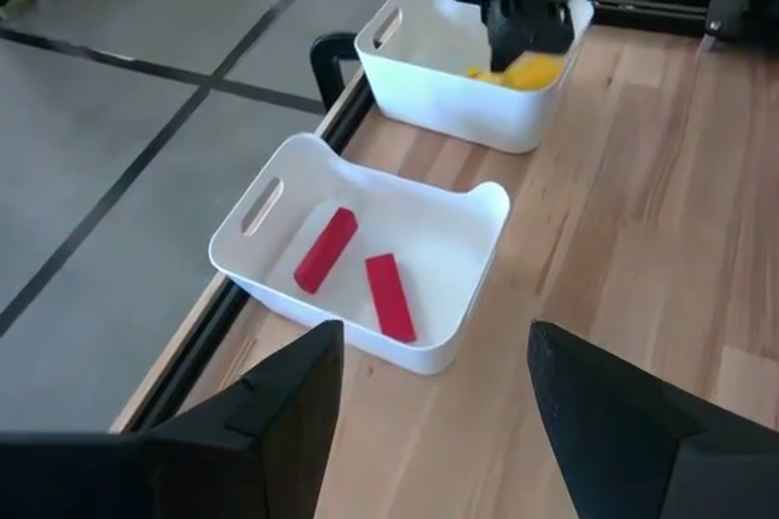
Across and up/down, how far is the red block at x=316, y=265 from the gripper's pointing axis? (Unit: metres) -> 0.082 left and 0.080 down
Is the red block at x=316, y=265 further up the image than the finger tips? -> yes
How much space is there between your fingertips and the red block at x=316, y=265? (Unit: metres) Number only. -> 0.294
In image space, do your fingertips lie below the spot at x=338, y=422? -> no
